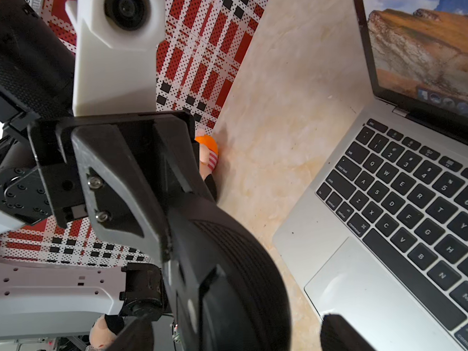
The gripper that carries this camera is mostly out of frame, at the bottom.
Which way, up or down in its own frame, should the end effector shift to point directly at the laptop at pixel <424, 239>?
Down
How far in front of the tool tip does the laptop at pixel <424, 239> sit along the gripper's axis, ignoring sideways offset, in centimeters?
About 11cm
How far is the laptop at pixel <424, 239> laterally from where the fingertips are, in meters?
0.16m right
